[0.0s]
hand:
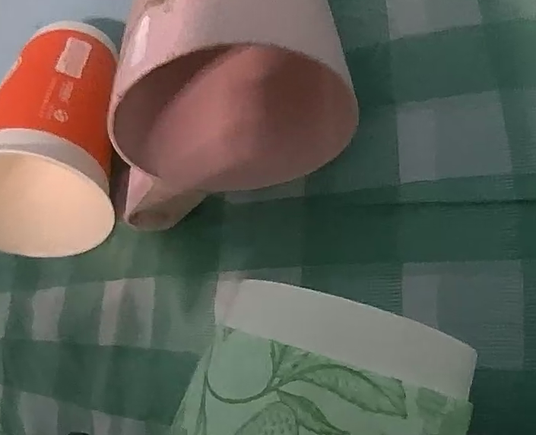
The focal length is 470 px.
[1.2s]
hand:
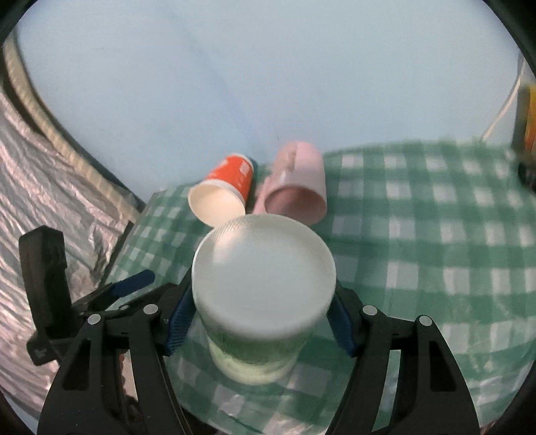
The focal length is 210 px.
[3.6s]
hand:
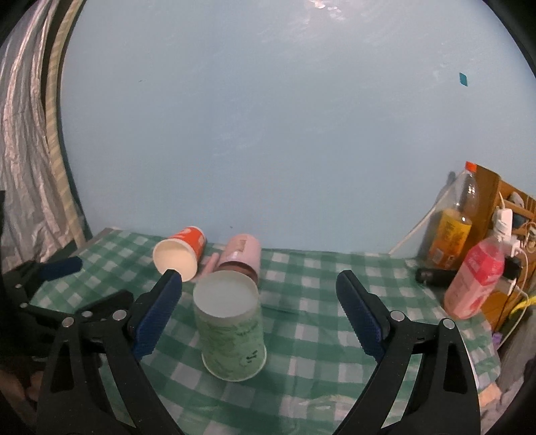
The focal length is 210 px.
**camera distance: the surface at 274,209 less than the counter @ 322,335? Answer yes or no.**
no

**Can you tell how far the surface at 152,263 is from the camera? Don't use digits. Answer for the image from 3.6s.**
forty centimetres

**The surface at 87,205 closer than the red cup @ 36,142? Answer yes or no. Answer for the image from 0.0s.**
no

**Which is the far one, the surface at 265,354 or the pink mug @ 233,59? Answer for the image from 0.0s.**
the pink mug @ 233,59

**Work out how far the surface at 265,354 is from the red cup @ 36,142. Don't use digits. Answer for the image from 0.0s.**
fourteen centimetres

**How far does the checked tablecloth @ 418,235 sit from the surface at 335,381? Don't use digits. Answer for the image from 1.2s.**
eighteen centimetres

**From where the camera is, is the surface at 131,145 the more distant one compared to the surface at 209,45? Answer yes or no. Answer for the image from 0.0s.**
yes

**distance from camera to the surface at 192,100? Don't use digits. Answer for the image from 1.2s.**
thirty centimetres

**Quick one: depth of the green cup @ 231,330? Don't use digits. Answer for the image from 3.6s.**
sixteen centimetres

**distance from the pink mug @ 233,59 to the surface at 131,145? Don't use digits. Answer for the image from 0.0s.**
five centimetres

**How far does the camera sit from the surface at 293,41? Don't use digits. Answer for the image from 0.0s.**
eleven centimetres

